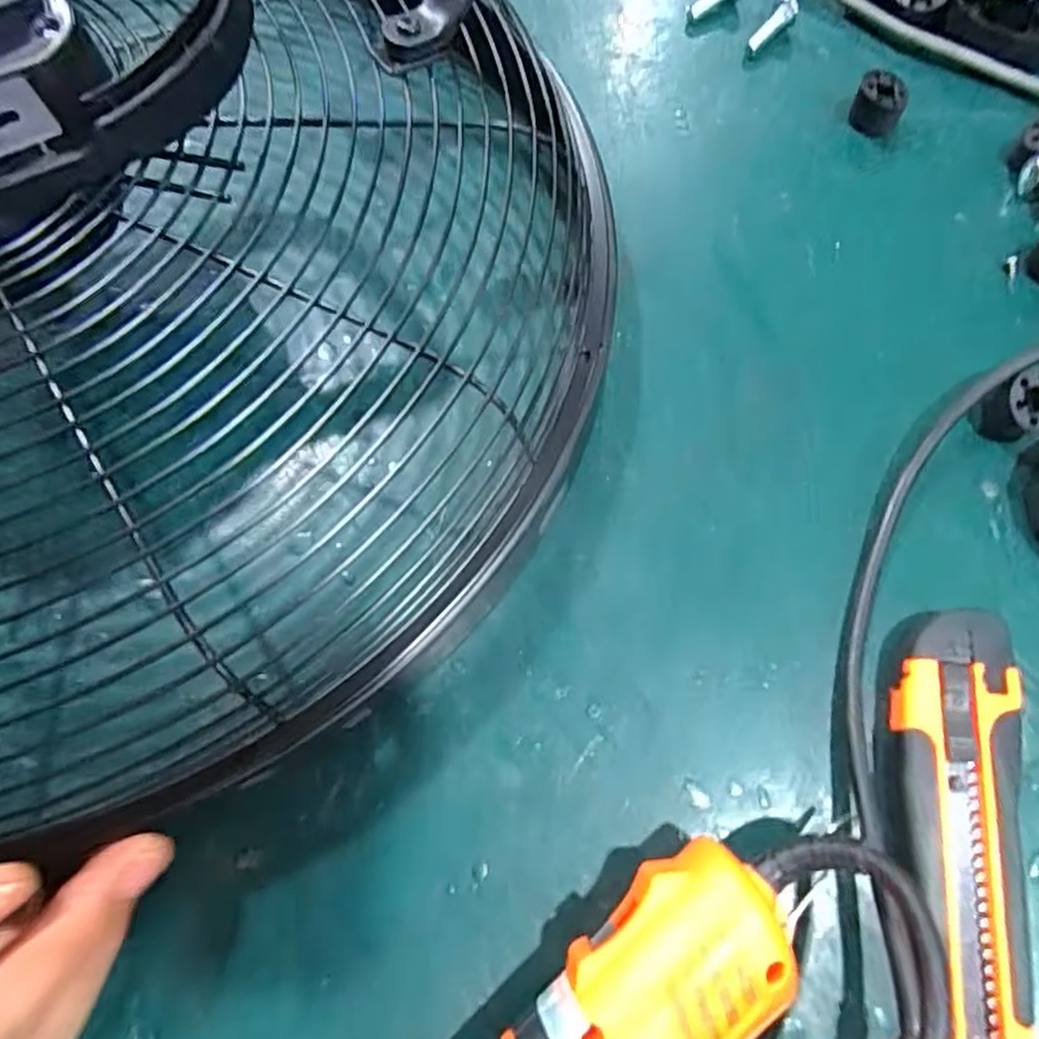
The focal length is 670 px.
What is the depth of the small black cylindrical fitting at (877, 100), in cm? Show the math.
Endpoints: (893, 72), (866, 138)
True size ≈ 3.5 cm
Size in pixels = sqrt((893 - 866)^2 + (138 - 72)^2) = 71 px
Depth = focal length * true size / size in pixels = 670 * 3.5 / 71 = 33.0 cm
